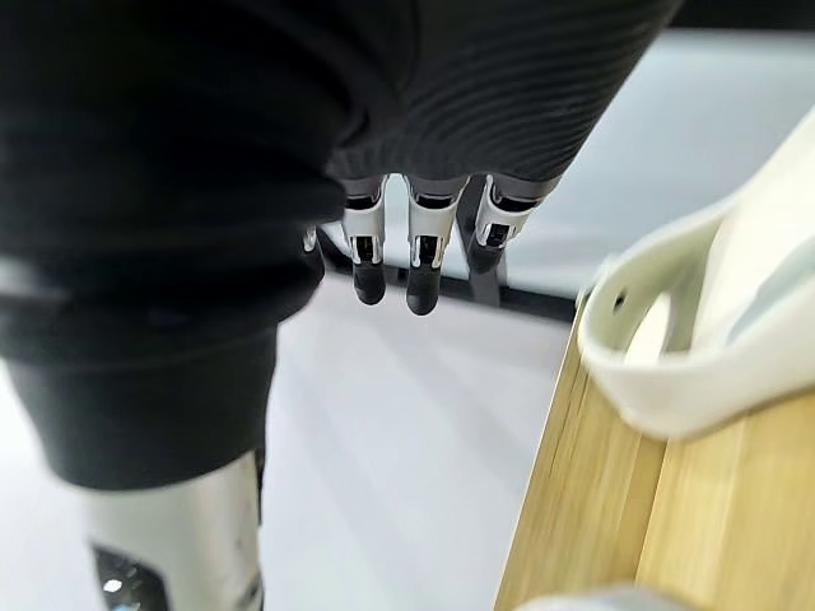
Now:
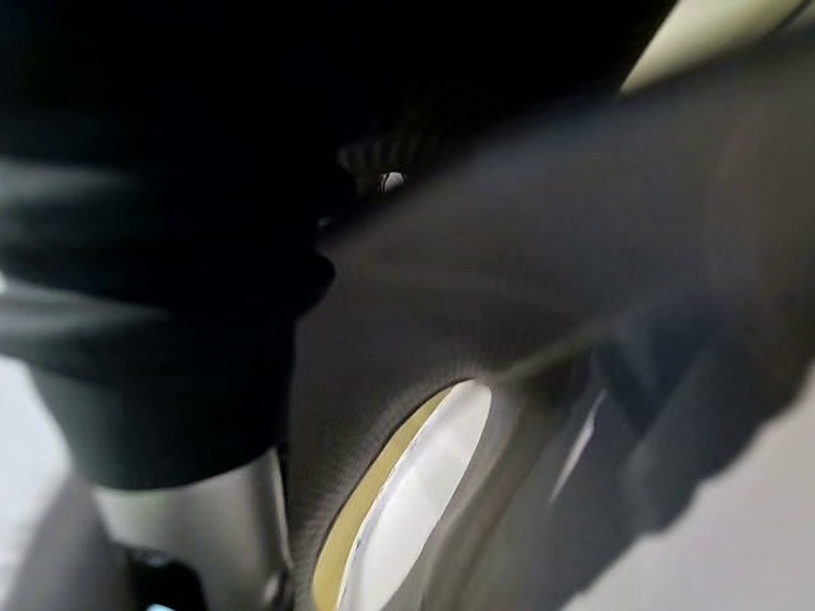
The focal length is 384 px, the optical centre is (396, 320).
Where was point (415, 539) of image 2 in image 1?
out of view
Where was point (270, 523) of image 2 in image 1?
on the gripper
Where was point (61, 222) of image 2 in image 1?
on the gripper
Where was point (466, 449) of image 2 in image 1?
out of view
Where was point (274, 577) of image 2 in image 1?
on the gripper
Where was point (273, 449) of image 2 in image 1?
on the gripper
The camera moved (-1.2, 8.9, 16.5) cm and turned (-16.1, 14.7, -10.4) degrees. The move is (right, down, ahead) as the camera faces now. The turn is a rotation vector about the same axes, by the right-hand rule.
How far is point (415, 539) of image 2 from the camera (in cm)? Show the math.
In image 1: out of view, so can't triangulate
Depth ≈ 11.3 cm
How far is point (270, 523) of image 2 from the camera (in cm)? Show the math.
In image 1: it moves with the camera, so can't triangulate
Depth ≈ 5.5 cm
